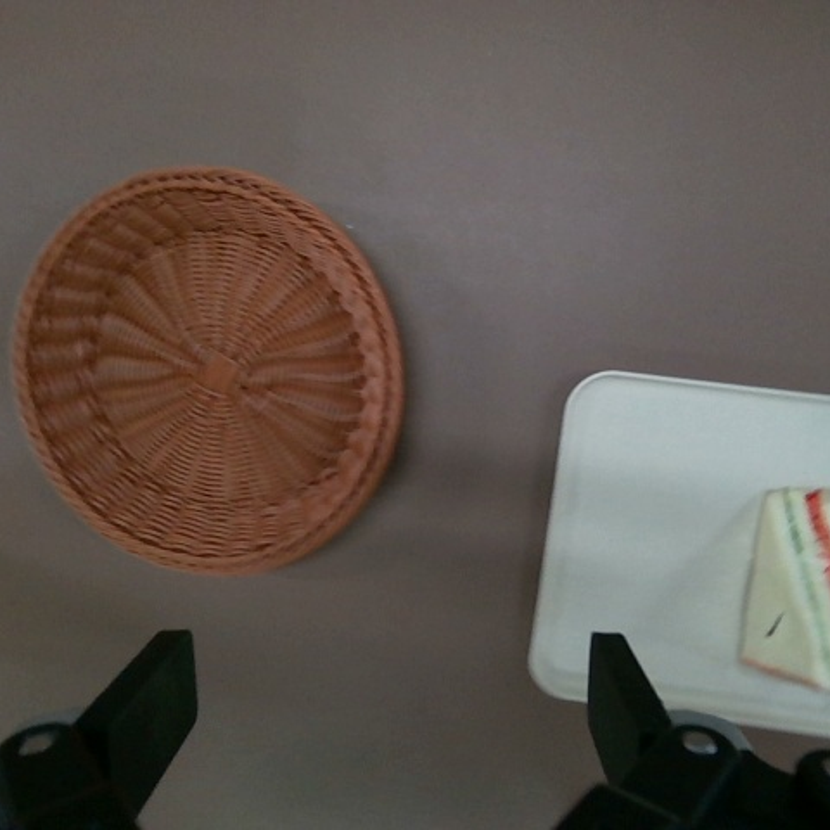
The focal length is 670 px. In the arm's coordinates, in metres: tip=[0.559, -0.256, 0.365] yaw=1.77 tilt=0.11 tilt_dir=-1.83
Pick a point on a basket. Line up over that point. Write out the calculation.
Basket: at (206, 370)
Spot straight below the gripper: (474, 436)
Gap right in the image: about -0.208 m
Gap up in the image: about 0.052 m
Image right, in the arm's axes = (cos(yaw), sin(yaw)) = (cos(1.77), sin(1.77)) = (-0.198, 0.980)
Image up, in the arm's axes = (-sin(yaw), cos(yaw)) = (-0.980, -0.198)
Move = gap right * image right + gap up * image up = -0.208 * (-0.198, 0.980) + 0.052 * (-0.980, -0.198) = (-0.010, -0.214) m
New position = tip + move = (0.559, -0.256) + (-0.010, -0.214) = (0.549, -0.470) m
Length of the move = sqrt((-0.010)^2 + (-0.214)^2) = 0.214 m
Lined up to begin with (within 0.02 m)? 0.214 >= 0.02, so no
